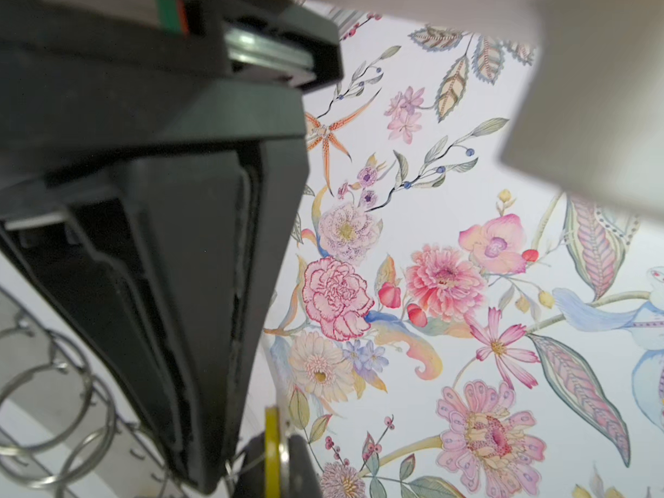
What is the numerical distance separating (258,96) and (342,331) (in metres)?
0.644

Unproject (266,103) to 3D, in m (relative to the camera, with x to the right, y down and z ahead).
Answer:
(-0.013, -0.026, 0.069)

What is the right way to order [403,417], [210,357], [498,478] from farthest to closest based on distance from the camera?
1. [403,417]
2. [498,478]
3. [210,357]

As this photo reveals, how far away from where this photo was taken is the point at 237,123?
61 millimetres

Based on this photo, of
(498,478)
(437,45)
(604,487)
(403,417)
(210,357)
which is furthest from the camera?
(437,45)

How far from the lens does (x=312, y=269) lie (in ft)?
2.385

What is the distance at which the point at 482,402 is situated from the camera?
583 millimetres

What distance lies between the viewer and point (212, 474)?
0.084m

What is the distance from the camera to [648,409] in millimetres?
508

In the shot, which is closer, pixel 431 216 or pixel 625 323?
pixel 625 323

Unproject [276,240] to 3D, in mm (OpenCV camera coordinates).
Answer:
(-13, -2, 81)

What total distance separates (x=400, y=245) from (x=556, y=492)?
0.375m

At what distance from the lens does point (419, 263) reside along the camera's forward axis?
2.113ft

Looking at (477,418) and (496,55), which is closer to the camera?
(477,418)

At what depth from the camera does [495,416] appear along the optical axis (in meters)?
0.573

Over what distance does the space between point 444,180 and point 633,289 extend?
0.272 metres

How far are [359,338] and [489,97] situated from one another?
430 millimetres

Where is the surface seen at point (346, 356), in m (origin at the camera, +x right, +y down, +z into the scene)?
(0.018, 0.183, 0.678)

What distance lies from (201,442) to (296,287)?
664 millimetres

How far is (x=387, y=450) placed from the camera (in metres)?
0.631

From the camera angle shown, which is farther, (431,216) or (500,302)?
(431,216)

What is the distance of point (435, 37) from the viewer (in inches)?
26.49

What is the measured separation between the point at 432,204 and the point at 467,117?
14.2cm
